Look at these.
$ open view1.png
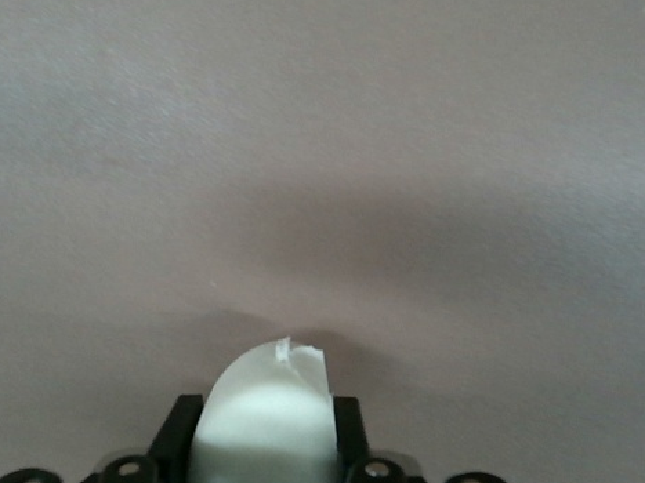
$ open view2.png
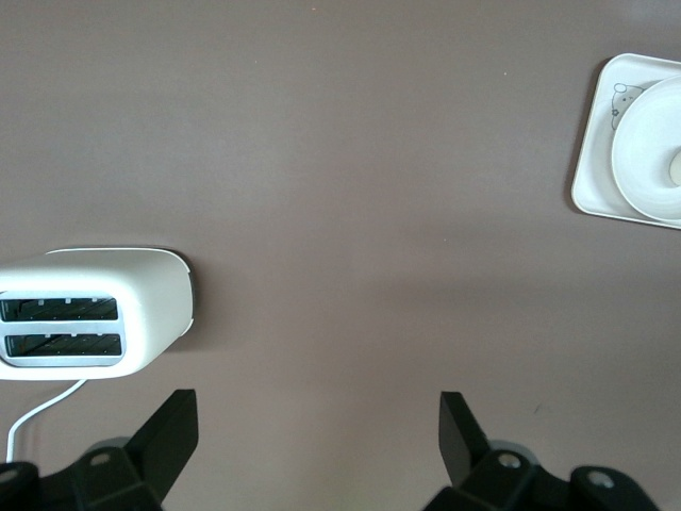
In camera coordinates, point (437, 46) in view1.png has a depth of seventeen centimetres.
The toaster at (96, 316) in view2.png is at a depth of forty-seven centimetres.
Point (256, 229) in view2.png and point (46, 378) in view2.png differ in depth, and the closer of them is point (46, 378) in view2.png.
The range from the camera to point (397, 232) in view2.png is sixty centimetres.
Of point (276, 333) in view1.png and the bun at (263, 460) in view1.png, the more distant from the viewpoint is point (276, 333) in view1.png.
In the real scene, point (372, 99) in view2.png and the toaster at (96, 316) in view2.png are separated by forty-four centimetres, point to point.
